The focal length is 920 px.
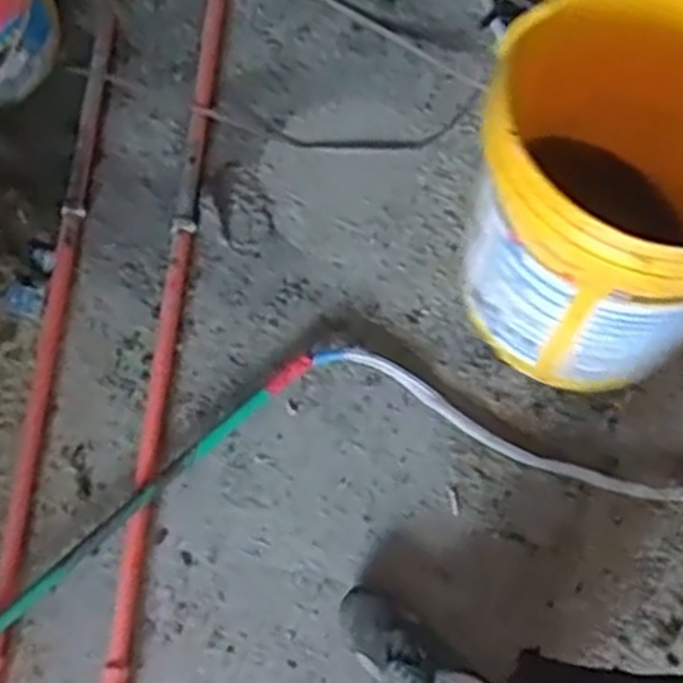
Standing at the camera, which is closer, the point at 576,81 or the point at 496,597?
the point at 576,81

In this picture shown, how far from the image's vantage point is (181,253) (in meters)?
1.46

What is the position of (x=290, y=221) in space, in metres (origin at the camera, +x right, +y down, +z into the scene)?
(-0.081, -0.189, 1.486)

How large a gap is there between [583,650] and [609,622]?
0.06 meters

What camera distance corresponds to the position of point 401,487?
1.35 meters

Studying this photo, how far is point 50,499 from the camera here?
52.75 inches

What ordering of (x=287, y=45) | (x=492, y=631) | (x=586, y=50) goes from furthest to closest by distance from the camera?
(x=287, y=45) > (x=492, y=631) > (x=586, y=50)

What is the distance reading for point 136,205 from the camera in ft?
4.93

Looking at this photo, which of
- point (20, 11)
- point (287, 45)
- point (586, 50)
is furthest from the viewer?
point (287, 45)

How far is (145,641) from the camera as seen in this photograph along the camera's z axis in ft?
4.19

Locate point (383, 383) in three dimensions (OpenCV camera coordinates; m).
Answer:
(0.063, 0.064, 1.387)

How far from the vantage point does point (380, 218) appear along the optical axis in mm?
1491

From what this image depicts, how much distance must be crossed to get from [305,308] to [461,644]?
1.807 ft

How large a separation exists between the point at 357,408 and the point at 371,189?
37.2cm

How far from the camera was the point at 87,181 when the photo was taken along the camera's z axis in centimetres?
142.0

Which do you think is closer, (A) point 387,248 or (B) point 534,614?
(B) point 534,614

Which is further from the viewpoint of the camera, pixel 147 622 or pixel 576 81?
pixel 147 622

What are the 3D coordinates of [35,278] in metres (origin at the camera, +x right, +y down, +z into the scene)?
(-0.470, -0.095, 1.425)

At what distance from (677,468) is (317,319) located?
22.96 inches

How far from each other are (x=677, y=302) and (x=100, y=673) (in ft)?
2.95

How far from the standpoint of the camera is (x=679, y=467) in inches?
53.35

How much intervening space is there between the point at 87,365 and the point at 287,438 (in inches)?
12.74

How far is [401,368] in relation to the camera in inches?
54.82
